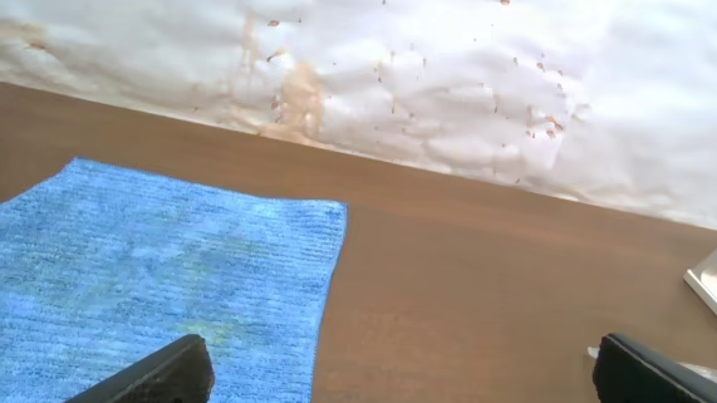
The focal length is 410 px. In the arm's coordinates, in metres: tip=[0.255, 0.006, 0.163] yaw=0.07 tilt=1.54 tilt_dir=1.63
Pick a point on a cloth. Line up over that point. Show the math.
Cloth: at (148, 257)
Going straight down, the gripper lands: below the picture
Error right in the picture ≈ -0.185 m
Error up in the picture ≈ 0.196 m
Picture right, in the arm's axes = (cos(yaw), sin(yaw)) = (cos(0.07), sin(0.07)) = (0.998, 0.070)
Picture up, in the arm's axes = (-sin(yaw), cos(yaw)) = (-0.070, 0.998)
Move = error right × picture right + error up × picture up = -0.185 × (0.998, 0.070) + 0.196 × (-0.070, 0.998) = (-0.198, 0.183) m
New position = tip + move = (0.255, 0.006) + (-0.198, 0.183) = (0.057, 0.189) m
Length of the move = √((-0.198)² + 0.183²) = 0.270 m
Lined up to begin with (within 0.02 m)? 0.270 ≥ 0.02, so no
